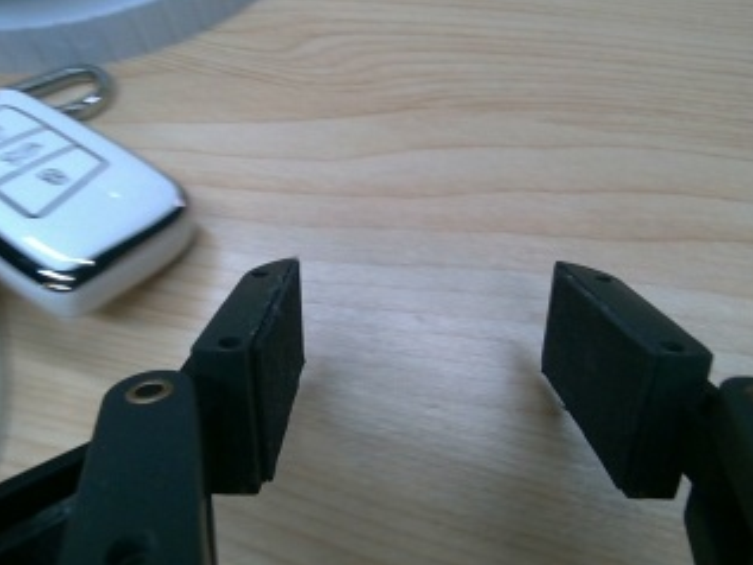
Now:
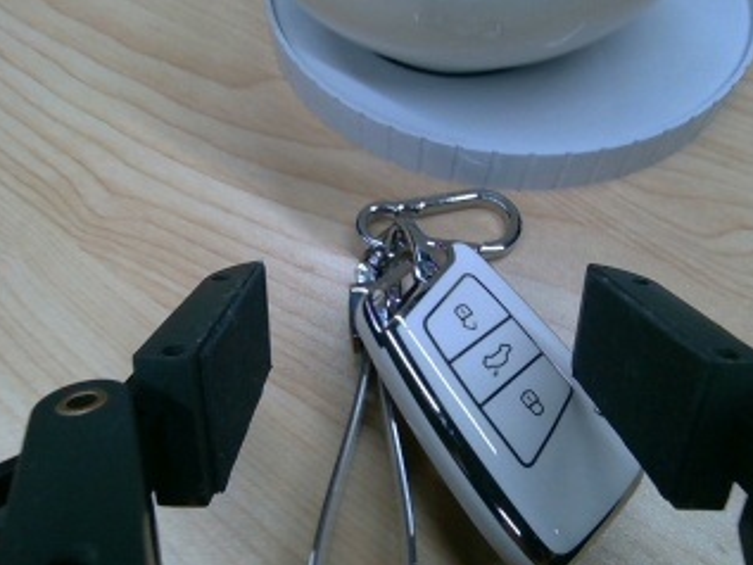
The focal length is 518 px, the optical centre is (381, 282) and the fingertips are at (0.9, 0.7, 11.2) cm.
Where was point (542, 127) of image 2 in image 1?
out of view
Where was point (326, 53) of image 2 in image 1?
out of view
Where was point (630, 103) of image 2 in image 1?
out of view
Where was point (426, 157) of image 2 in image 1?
[14, 54]
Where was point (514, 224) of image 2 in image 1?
[106, 85]
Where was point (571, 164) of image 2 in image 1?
[142, 21]
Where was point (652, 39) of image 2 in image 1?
out of view
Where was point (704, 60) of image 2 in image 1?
out of view
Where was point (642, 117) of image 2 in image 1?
out of view
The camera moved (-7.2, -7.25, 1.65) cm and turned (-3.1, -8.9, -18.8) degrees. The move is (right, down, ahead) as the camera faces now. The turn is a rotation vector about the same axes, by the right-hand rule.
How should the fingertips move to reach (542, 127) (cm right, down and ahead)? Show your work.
Match in image 1: out of view, so can't triangulate
Estimated depth ≈ 14.7 cm
Right of the camera = (x − centre x) × depth ÷ focal length = (542 − 381) × 14.7 ÷ 518 = 4.6 cm
Down from the camera = (y − centre y) × depth ÷ focal length = (127 − 282) × 14.7 ÷ 518 = -4.4 cm
Offset = (right, down, depth) − fingertips = (4.6, -4.4, 14.7) − (0.9, 0.7, 11.2) = (3.7, -5.1, 3.5) cm
Between the fingers? no
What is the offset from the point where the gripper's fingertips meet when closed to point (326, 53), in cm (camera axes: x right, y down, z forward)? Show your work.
Match in image 1: out of view, so can't triangulate
Estimated depth ≈ 16.3 cm
Right of the camera = (x − centre x) × depth ÷ focal length = (326 − 381) × 16.3 ÷ 518 = -1.7 cm
Down from the camera = (y − centre y) × depth ÷ focal length = (53 − 282) × 16.3 ÷ 518 = -7.2 cm
Offset = (right, down, depth) − fingertips = (-1.7, -7.2, 16.3) − (0.9, 0.7, 11.2) = (-2.6, -7.9, 5.1) cm
Between the fingers? no
